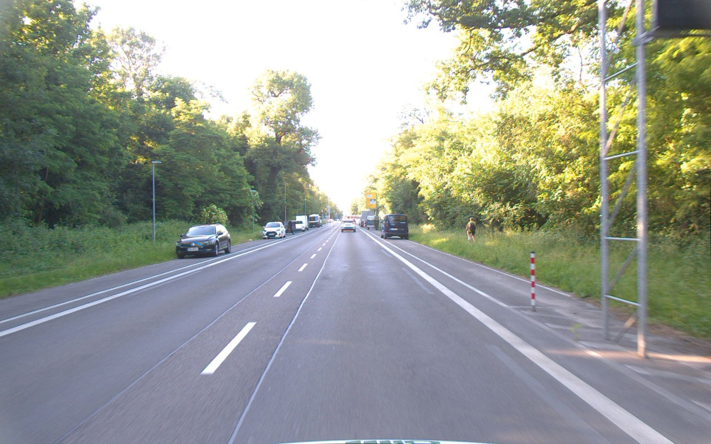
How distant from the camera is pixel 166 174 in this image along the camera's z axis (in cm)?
5032

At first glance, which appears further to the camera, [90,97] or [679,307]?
[90,97]

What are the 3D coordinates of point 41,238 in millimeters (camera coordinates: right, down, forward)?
(-13805, 839, 25811)

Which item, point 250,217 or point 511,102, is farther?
point 250,217

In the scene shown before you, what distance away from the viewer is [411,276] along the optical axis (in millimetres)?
16057

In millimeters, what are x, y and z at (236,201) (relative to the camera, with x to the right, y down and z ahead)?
(-13359, -1764, 63942)

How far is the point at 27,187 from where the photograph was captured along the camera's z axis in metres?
26.3

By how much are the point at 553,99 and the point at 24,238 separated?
2476cm

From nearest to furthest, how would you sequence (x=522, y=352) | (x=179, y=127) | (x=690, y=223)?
(x=522, y=352), (x=690, y=223), (x=179, y=127)

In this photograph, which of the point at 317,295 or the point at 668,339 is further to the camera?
the point at 317,295

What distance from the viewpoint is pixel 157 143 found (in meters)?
54.0

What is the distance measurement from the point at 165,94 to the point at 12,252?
41.2 metres

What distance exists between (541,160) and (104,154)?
86.8 ft

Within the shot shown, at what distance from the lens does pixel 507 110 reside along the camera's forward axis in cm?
3470

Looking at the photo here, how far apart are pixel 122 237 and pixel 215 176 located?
2008 centimetres

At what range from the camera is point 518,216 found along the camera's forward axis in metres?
39.7

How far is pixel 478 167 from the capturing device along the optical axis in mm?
39006

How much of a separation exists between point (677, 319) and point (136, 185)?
5080cm

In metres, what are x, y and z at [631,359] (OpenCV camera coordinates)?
(3.06, 1.53, 6.79)

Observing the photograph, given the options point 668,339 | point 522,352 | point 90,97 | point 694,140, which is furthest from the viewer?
point 90,97

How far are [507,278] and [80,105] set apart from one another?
86.6 feet

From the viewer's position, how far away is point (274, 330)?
8.26m

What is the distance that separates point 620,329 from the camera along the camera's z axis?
333 inches
